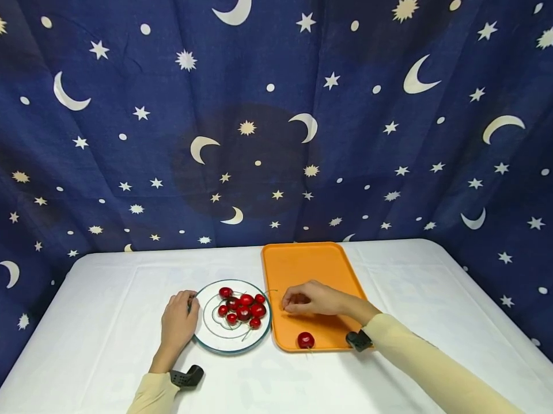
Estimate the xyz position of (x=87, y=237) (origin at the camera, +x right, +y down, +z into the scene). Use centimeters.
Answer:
(-50.5, 9.3, 65.6)

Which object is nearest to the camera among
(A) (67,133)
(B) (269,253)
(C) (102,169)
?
(A) (67,133)

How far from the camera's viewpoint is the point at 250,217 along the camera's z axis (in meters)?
0.696

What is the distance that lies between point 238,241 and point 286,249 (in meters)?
0.134

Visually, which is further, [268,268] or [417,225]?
[417,225]

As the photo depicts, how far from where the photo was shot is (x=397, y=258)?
30.16 inches

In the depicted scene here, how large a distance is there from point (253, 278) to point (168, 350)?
10.06 inches

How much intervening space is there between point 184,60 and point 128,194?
332mm

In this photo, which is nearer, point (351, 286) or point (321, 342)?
point (321, 342)

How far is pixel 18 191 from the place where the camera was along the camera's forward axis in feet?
1.705

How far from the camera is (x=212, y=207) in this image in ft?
2.095

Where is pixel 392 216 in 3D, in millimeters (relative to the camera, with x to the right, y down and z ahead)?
(297, 28, 763)

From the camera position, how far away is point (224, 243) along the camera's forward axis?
29.39 inches

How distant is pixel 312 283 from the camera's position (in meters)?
0.572

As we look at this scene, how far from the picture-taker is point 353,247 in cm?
78.4

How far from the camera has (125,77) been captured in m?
0.403

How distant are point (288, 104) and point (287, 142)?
8.0cm

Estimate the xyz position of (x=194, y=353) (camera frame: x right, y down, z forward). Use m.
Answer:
(-0.157, 0.318, 0.507)

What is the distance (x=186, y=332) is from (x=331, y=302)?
280 mm

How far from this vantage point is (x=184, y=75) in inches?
16.80

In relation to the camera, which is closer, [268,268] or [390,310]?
[390,310]

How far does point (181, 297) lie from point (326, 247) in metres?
0.406

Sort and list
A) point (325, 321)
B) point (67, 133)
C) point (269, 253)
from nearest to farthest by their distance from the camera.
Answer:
point (67, 133) < point (325, 321) < point (269, 253)
